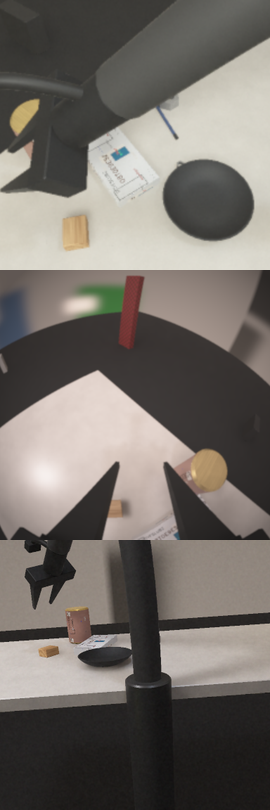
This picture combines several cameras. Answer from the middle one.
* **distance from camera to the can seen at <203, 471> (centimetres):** 16
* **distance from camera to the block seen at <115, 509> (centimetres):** 18
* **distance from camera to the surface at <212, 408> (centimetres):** 139
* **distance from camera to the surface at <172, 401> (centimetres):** 138
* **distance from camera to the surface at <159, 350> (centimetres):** 215
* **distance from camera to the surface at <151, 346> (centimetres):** 220
